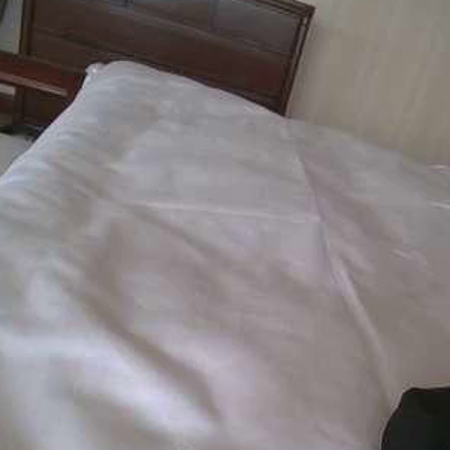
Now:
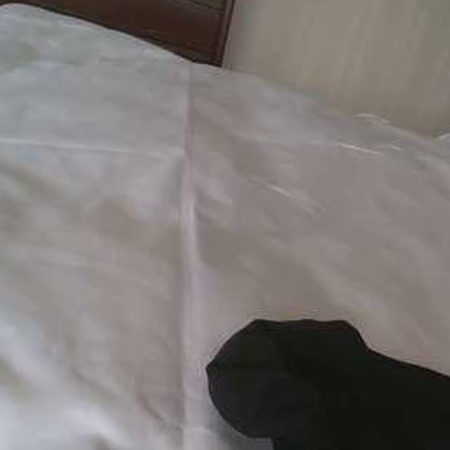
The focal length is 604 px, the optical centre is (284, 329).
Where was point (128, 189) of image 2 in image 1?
[285, 255]
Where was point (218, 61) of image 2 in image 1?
[284, 106]
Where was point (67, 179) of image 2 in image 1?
[232, 244]
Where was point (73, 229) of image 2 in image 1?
[262, 295]
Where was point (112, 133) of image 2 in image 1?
[252, 198]
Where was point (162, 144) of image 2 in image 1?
[297, 209]
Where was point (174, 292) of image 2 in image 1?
[364, 357]
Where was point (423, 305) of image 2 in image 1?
out of view
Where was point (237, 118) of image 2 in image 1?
[343, 178]
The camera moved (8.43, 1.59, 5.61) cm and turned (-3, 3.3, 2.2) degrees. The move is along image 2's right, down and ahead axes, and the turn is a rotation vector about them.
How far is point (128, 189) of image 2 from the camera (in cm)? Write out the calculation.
In image 1: (285, 255)
Lens distortion: small
Without the rotation = (285, 255) rotated by (3, -3.3, -2.2) degrees = (247, 223)
Disparity in x = 247 - 128 = 119 px
Pixels from centre = 247 - 284 = -37 px
Depth = (focal length * move right - pixels from centre * move ahead) / disparity = (604 * 8.43 - (-37) * 5.61) / 119 = (5091.72 - (-207.57)) / 119 = 5299.29 / 119 = 44.5 cm
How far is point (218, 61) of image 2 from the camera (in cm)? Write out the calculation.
In image 1: (284, 106)
Lens distortion: small
Without the rotation = (284, 106) rotated by (3, -3.3, -2.2) degrees = (239, 70)
Disparity in x = 239 - 218 = 21 px
Pixels from centre = 239 - 284 = -45 px
Depth = (focal length * move right - pixels from centre * move ahead) / disparity = (604 * 8.43 - (-45) * 5.61) / 21 = (5091.72 - (-252.45)) / 21 = 5344.17 / 21 = 254.5 cm
